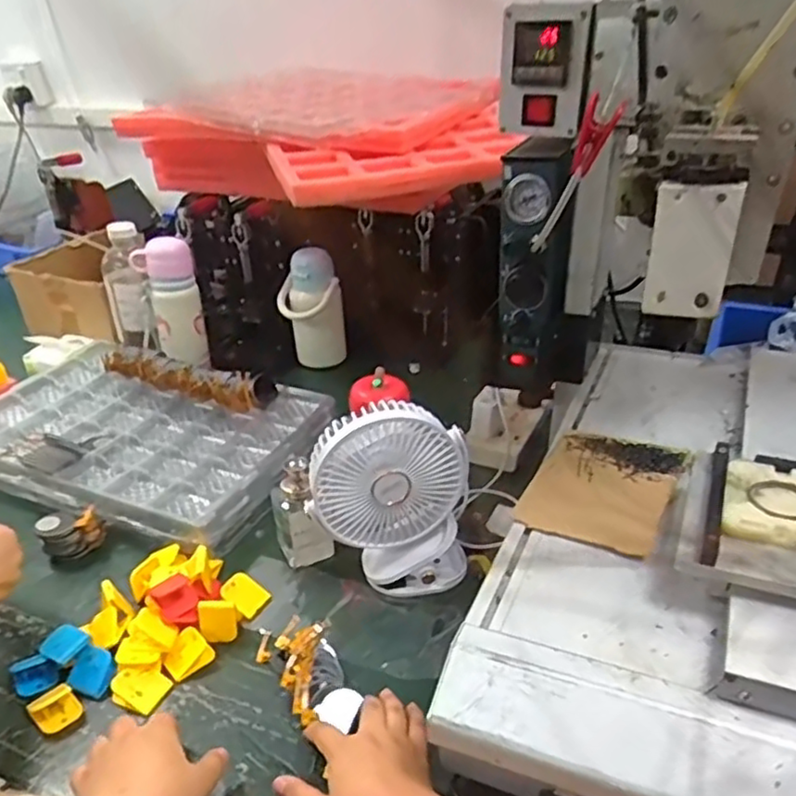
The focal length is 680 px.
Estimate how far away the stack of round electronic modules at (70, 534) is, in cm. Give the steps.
Opposite edges: (36, 536), (104, 523)
Real size ≈ 7.8 cm
Apparent size = √((104 - 36)² + (536 - 523)²) = 69 px
Distance from the camera = focal length · real size / apparent size = 680 · 7.8 / 69 = 76.9 cm
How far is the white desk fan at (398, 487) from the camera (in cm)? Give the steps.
Opposite edges: (392, 400), (394, 598)
Real size ≈ 19.8 cm
Apparent size = √((394 - 392)² + (598 - 400)²) = 198 px
Distance from the camera = focal length · real size / apparent size = 680 · 19.8 / 198 = 68.0 cm
